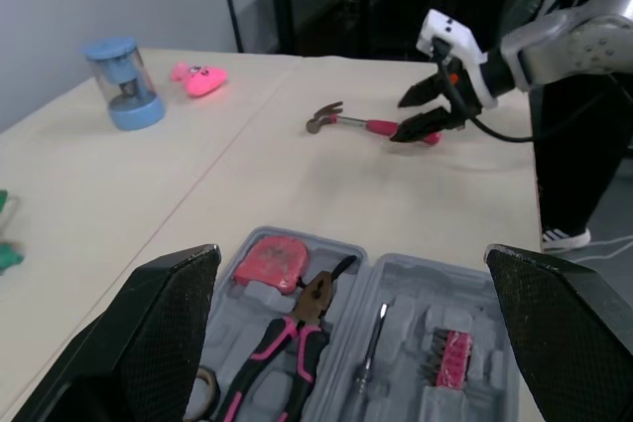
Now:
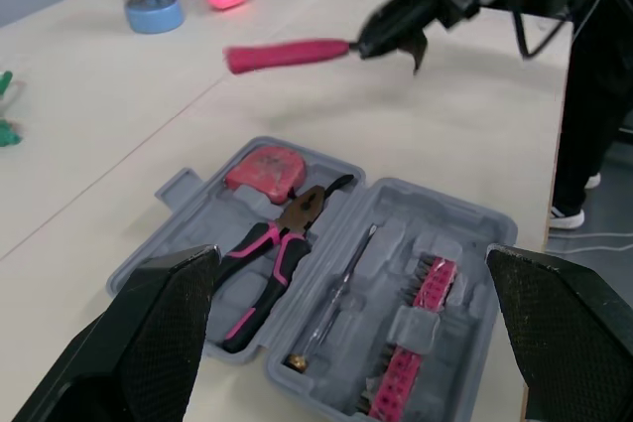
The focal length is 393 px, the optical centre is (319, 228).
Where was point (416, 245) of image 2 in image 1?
[428, 321]
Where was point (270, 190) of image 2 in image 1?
[279, 282]
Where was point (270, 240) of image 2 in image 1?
[289, 336]
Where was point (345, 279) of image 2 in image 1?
[367, 366]
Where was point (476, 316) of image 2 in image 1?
[499, 386]
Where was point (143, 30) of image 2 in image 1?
[128, 127]
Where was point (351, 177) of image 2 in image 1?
[354, 258]
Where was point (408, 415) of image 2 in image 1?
out of view
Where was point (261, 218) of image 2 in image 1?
[275, 313]
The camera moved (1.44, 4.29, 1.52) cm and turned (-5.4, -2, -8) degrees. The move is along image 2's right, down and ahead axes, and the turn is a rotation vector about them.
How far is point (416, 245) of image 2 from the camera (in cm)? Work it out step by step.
In image 1: (428, 321)
Lens distortion: small
Corrected for the turn = (428, 321) rotated by (5.4, 2, 8) degrees = (429, 298)
Shift in y = 298 - 245 = 53 px
Pixels from centre = 298 - 228 = 70 px
Depth = (focal length × move down - pixels from centre × move ahead) / shift = (393 × 4.29 - 70 × 1.52) / 53 = (1685.97 - 106.4) / 53 = 1579.57 / 53 = 29.8 cm
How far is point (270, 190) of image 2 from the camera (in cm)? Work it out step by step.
In image 1: (279, 282)
Lens distortion: small
Corrected for the turn = (279, 282) rotated by (5.4, 2, 8) degrees = (289, 240)
Shift in y = 240 - 190 = 50 px
Pixels from centre = 240 - 228 = 12 px
Depth = (focal length × move down - pixels from centre × move ahead) / shift = (393 × 4.29 - 12 × 1.52) / 50 = (1685.97 - 18.24) / 50 = 1667.73 / 50 = 33.4 cm
